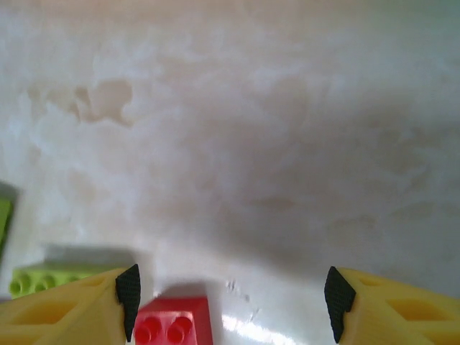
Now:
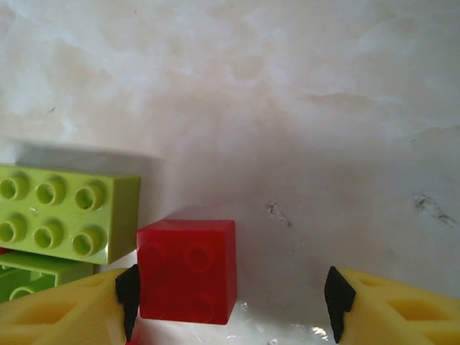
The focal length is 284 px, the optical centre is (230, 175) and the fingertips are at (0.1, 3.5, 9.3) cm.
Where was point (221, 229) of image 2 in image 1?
[198, 303]
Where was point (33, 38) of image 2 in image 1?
[53, 168]
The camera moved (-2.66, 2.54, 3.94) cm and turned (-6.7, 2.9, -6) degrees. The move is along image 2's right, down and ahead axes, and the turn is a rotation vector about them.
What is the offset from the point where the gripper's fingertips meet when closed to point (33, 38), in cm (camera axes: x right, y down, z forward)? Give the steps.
Same point in image 1: (53, 168)
Lens distortion: small
With the camera's turn undone = (53, 168) rotated by (6.7, -2.9, 6) degrees = (33, 114)
Shift in y = 114 - 38 = 76 px
Pixels from centre = 114 - 175 = -61 px
Depth = (focal length · move down - pixels from centre · move ahead) / shift = (284 · 2.54 - (-61) · 3.94) / 76 = (721.36 - (-240.34)) / 76 = 961.7 / 76 = 12.7 cm
Right of the camera ≈ -9.0 cm
Down from the camera ≈ -6.2 cm
From the fingertips = (right, down, depth) - fingertips = (-9.0, -6.2, 12.7) - (0.1, 3.5, 9.3) = (-9.1, -9.7, 3.4) cm
Between the fingers? no
